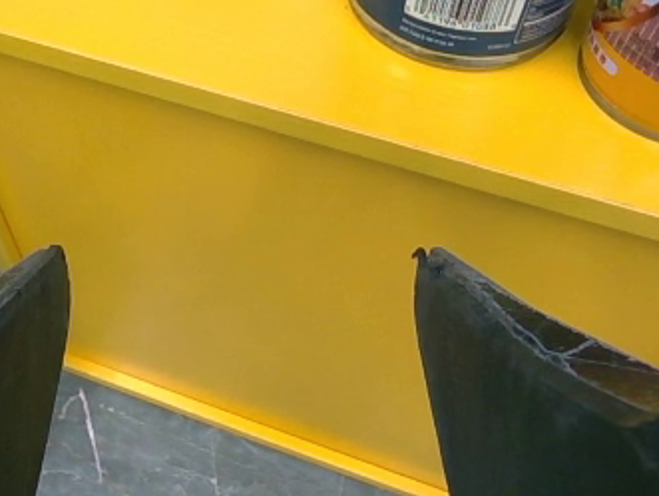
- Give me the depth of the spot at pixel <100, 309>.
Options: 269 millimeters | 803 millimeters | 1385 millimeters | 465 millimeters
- 465 millimeters
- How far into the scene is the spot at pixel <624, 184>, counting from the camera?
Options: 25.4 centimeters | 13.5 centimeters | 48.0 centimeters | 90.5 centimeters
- 25.4 centimeters
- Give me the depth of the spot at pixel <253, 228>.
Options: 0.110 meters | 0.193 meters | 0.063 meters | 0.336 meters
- 0.336 meters
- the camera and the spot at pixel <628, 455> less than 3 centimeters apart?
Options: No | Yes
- No
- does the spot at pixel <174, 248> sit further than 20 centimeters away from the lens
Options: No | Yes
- Yes
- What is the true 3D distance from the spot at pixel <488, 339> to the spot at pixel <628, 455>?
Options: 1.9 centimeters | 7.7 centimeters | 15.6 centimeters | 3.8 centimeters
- 3.8 centimeters
